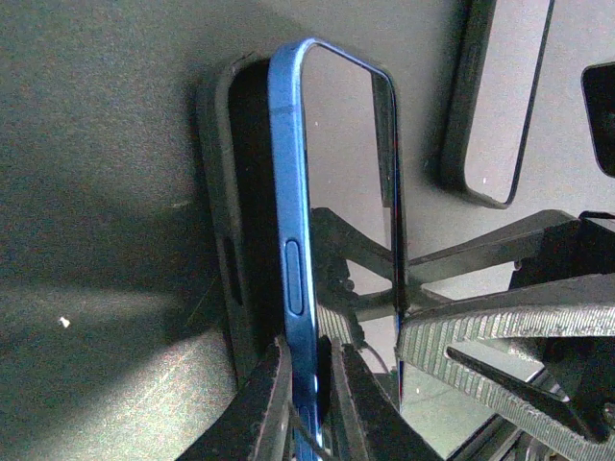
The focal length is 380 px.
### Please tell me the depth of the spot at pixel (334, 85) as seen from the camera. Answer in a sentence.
From the viewpoint of this photo, the spot at pixel (334, 85) is 10.3 centimeters away.

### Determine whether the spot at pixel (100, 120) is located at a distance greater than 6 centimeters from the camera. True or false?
true

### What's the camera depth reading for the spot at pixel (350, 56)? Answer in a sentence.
The spot at pixel (350, 56) lies at roughly 10.7 centimeters from the camera.

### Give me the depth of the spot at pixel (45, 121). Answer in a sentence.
Seen from the camera, the spot at pixel (45, 121) lies at a depth of 7.4 centimeters.

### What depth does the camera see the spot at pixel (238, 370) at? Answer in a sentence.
The spot at pixel (238, 370) is at a depth of 10.9 centimeters.

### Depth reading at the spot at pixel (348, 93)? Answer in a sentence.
In camera coordinates, the spot at pixel (348, 93) has a depth of 10.9 centimeters.

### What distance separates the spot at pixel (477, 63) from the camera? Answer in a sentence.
The photo places the spot at pixel (477, 63) at a depth of 16.6 centimeters.

